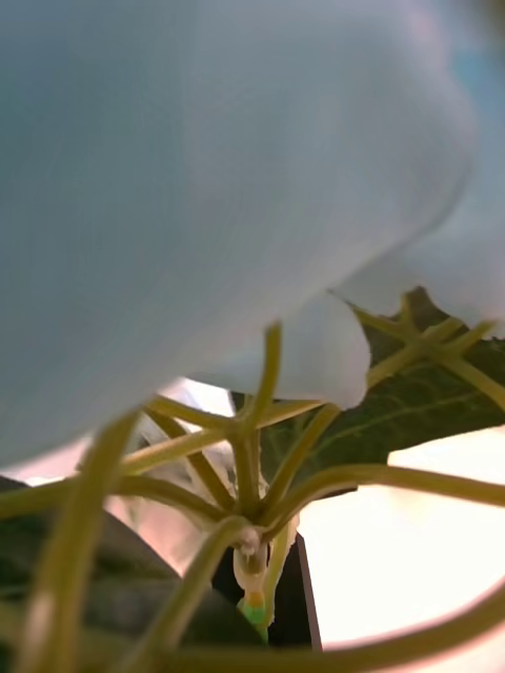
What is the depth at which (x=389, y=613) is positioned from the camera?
0.807 feet
